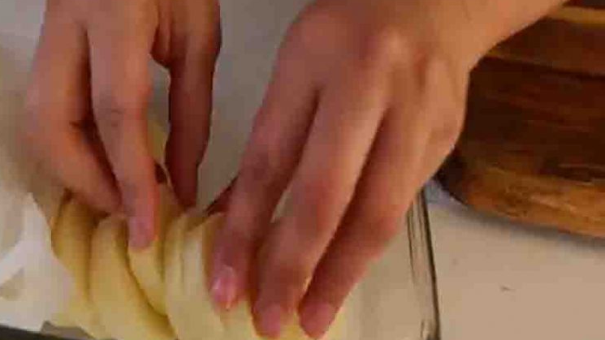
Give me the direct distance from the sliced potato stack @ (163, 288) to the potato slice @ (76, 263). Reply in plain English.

Around 38mm.

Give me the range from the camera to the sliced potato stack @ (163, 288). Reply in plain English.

648mm from the camera.

